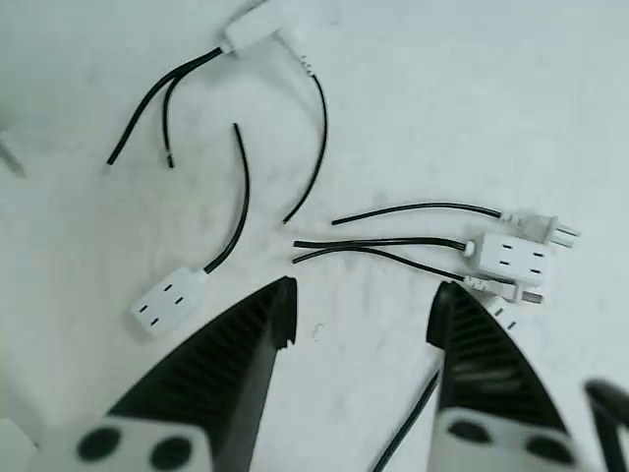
The loose plug at pixel (536, 228) and the surface at (179, 206): distance?
about 10.7 inches
Could you estimate how far the surface at (567, 105) is from the camera?
about 14.1 inches
Estimate the true distance between the surface at (41, 249) and the white block outlet socket at pixel (168, 295).
about 4.5 inches
Please determine how far apart the surface at (576, 349) and the surface at (548, 208) are.
about 4.1 inches
Estimate the distance from the camera to the white block outlet socket at pixel (168, 295).
about 12.6 inches
Depth to the surface at (548, 208), please.
about 13.4 inches
